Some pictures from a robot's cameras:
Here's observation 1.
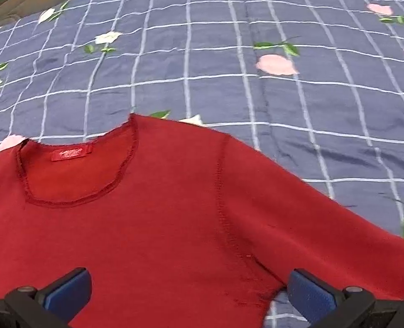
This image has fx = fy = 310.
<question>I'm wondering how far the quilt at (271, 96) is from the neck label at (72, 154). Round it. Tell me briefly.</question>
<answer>Close to 0.24 metres.</answer>
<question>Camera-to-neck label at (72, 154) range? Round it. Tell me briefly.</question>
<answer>0.35 metres, roughly.</answer>
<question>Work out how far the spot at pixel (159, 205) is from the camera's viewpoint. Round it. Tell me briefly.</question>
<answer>0.28 metres from the camera.</answer>
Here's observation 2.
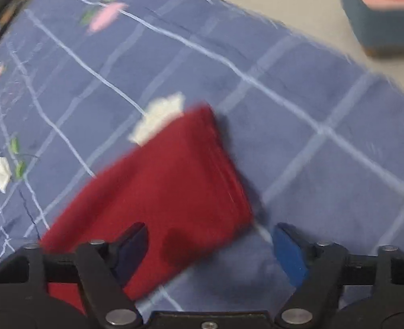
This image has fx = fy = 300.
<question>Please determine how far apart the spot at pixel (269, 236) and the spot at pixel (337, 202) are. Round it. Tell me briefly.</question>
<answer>Close to 0.04 metres.</answer>
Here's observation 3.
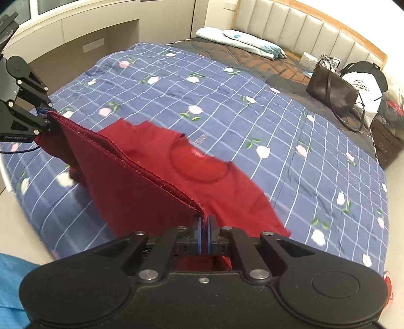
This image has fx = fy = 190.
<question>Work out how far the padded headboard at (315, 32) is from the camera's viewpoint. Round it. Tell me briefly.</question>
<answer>Close to 1.06 metres.</answer>
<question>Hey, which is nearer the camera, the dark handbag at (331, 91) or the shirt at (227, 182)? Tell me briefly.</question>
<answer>Should be the shirt.</answer>
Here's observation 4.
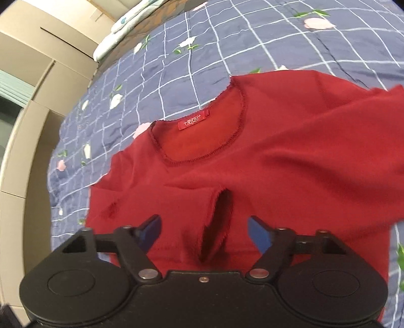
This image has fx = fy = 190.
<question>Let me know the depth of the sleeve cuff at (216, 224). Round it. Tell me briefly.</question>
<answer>The sleeve cuff at (216, 224) sits about 0.19 metres away.</answer>
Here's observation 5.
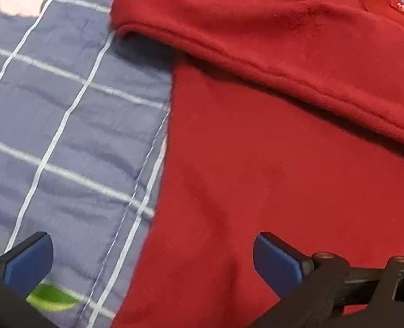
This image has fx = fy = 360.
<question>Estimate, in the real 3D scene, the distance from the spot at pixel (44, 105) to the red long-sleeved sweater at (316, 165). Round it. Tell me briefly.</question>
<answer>It's about 0.18 metres.</answer>
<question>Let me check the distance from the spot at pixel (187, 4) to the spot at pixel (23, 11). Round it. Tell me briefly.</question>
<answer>Around 0.14 metres, point to point.</answer>
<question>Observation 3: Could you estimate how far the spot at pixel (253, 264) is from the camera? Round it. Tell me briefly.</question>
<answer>It's about 0.06 metres away.</answer>
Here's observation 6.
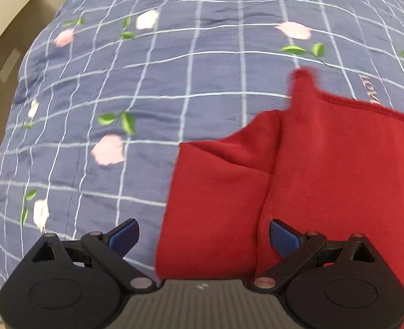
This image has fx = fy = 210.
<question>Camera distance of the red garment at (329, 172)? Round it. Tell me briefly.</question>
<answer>Maybe 0.16 metres.</answer>
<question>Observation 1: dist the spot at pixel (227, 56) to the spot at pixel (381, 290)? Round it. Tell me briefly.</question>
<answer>roughly 0.32 metres</answer>
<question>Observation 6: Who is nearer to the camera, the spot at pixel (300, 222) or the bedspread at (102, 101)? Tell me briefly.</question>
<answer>The spot at pixel (300, 222) is closer to the camera.</answer>
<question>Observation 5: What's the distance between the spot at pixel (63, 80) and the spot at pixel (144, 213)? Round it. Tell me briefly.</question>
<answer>0.11 metres</answer>
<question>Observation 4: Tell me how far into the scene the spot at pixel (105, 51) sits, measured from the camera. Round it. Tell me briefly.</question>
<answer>Around 0.87 metres.</answer>
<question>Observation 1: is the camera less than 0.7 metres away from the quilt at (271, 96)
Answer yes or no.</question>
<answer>Yes.</answer>
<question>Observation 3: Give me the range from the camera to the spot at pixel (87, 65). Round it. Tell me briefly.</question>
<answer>It's 1.39 metres away.</answer>
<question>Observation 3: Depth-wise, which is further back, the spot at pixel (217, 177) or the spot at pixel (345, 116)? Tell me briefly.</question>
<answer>It would be the spot at pixel (345, 116).</answer>
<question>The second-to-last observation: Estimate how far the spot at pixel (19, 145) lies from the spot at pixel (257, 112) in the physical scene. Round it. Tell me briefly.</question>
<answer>roughly 0.16 metres</answer>
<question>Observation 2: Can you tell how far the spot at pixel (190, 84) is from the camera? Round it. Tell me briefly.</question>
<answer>The spot at pixel (190, 84) sits about 0.21 metres away.</answer>
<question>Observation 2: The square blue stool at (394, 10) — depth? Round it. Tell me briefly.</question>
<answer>Roughly 0.52 metres.</answer>
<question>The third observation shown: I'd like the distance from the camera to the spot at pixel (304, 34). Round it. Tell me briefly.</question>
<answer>The camera is 1.12 metres from the spot at pixel (304, 34).</answer>
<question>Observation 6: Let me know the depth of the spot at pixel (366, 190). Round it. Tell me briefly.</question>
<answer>I'd say 0.15 metres.</answer>
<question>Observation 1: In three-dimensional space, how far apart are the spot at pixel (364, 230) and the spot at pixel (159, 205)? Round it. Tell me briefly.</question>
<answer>approx 0.19 metres</answer>
